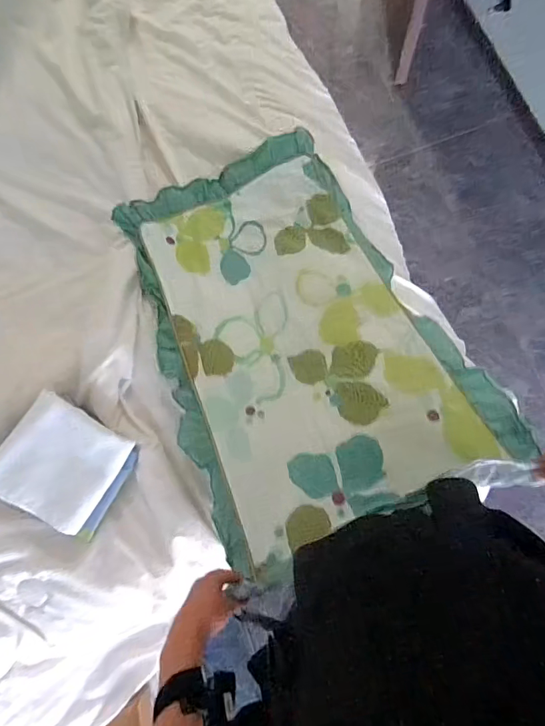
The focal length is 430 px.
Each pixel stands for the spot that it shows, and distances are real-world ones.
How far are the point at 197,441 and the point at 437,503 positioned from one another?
389 millimetres

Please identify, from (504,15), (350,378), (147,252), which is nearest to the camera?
(350,378)

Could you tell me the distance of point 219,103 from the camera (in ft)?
3.051

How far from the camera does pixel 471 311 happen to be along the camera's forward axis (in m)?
1.421

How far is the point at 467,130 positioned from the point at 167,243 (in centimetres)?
126.3

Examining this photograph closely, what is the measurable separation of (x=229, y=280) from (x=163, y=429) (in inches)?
11.82

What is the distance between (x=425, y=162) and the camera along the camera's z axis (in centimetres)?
151.8

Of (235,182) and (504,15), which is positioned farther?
(504,15)

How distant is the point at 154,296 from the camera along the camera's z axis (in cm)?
82.0

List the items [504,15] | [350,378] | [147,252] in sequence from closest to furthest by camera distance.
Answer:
[350,378] → [147,252] → [504,15]

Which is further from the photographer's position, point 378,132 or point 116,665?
point 378,132

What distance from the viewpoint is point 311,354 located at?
73.4 centimetres

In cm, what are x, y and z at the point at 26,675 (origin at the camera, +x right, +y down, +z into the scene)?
(-40.9, 52.4, 74.1)

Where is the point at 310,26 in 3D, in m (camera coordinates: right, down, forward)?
(0.159, -1.377, 1.769)

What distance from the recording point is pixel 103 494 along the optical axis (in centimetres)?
72.6

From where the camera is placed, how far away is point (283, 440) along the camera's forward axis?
69.6 centimetres

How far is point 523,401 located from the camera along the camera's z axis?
1.339 metres

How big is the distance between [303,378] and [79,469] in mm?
395

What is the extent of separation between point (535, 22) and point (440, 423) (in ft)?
4.694

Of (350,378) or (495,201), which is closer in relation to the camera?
(350,378)

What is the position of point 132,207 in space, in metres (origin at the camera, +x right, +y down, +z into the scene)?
(-0.266, -0.297, 0.846)

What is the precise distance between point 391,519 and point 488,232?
1227 mm

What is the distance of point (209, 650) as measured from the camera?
471 mm
